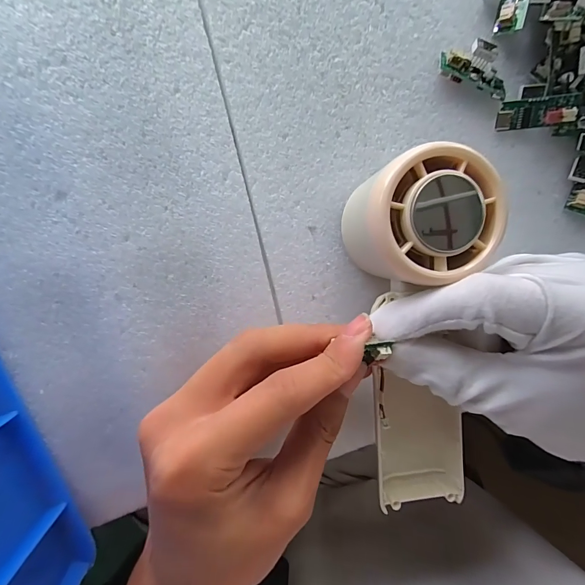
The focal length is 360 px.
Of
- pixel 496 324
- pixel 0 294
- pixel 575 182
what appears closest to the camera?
pixel 496 324

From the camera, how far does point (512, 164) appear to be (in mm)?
197

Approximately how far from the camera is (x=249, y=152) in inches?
6.94

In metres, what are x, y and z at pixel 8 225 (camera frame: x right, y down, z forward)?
(-0.131, -0.031, 0.165)

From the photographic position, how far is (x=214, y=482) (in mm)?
122

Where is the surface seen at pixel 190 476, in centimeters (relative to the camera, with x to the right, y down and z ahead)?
(-3.4, 6.1, 11.8)

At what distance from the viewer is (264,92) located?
0.573 feet

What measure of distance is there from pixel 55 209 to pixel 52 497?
0.448 ft

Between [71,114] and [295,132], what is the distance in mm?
104

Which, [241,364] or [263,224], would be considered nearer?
[241,364]

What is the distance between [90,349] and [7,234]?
0.064m

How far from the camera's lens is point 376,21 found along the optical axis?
0.182m

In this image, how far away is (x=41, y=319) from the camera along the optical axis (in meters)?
0.171

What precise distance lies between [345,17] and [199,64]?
0.254 ft

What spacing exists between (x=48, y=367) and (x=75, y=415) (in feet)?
0.091

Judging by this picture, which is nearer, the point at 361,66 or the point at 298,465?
the point at 298,465

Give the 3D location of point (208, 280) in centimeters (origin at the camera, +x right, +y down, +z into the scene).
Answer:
(-4.2, -0.6, 18.0)

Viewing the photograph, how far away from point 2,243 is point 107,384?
81mm

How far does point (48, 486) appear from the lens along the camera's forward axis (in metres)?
0.171

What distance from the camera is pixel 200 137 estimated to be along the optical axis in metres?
0.173

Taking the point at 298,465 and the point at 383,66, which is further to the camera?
the point at 383,66

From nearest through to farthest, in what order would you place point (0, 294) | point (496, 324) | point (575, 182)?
point (496, 324), point (0, 294), point (575, 182)

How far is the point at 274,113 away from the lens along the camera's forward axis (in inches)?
6.94
